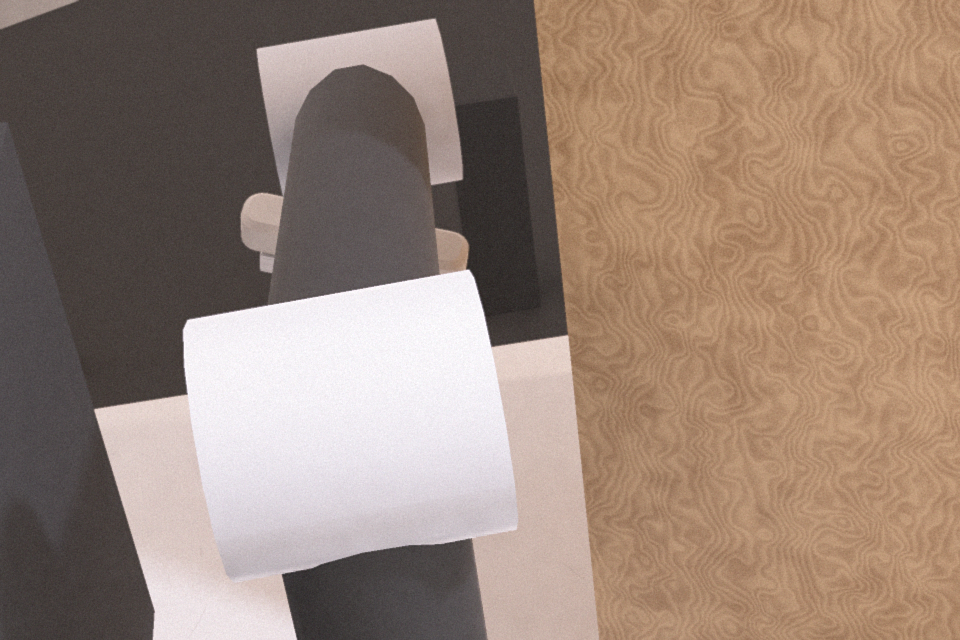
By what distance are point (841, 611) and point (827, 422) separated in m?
0.132

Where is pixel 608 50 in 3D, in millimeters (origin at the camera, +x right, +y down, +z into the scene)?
(60, -126, 831)

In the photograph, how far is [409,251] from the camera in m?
0.796

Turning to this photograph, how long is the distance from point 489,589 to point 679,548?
10.39 inches

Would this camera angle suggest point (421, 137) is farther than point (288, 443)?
Yes

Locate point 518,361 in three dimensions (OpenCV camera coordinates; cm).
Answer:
(3.2, 3.4, 145.0)

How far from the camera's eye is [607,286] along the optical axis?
2.998ft

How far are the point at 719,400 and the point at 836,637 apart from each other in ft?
0.548

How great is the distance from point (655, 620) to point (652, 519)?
81mm

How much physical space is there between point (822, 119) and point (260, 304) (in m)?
2.500

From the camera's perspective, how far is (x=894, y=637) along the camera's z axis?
0.972 metres

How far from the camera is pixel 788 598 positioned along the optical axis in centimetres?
98.8

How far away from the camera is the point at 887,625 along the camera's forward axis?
0.969 metres

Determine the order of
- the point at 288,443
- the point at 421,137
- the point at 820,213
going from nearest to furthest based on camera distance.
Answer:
the point at 288,443 < the point at 820,213 < the point at 421,137

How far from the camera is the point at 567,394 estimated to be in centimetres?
140.7

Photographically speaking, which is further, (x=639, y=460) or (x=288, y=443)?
(x=639, y=460)

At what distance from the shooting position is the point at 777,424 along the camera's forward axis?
0.919 metres

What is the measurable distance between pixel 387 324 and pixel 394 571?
0.328 feet

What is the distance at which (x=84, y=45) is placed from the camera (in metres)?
4.235

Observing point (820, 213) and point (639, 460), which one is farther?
point (639, 460)

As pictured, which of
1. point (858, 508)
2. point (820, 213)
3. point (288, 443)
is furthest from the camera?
point (858, 508)

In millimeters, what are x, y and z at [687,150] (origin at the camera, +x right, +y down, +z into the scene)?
(99, -81, 845)

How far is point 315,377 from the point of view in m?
0.652
